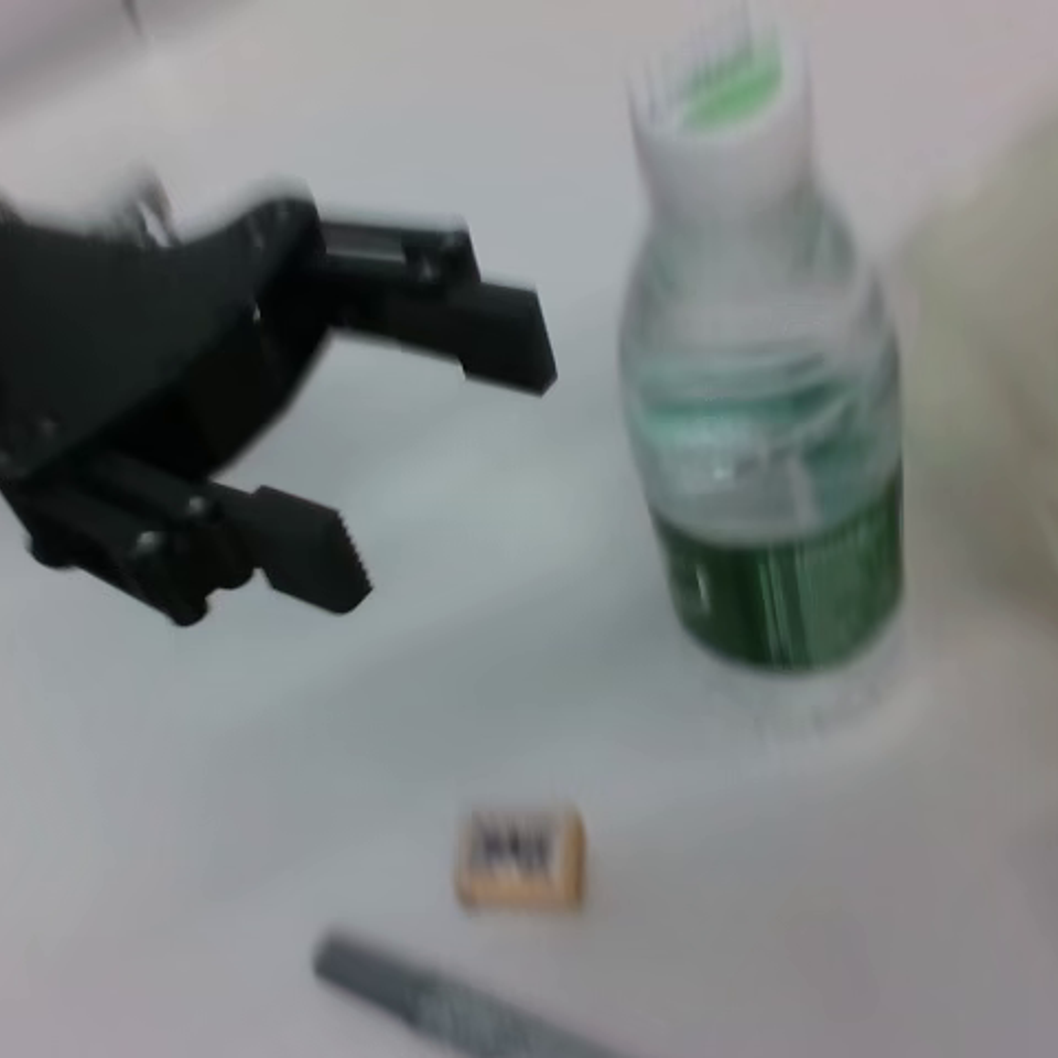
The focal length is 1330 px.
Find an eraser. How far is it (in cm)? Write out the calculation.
Pixel: (521, 858)
Edges: (459, 859), (583, 859)
Span in the image = 583 - 459 = 124 px
Actual span ≈ 3.2 cm
Distance from the camera = focal length · actual span / span in the image = 1330 · 3.2 / 124 = 34.3 cm
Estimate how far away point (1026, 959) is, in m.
0.311
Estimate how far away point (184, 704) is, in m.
0.427
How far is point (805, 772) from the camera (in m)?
0.354
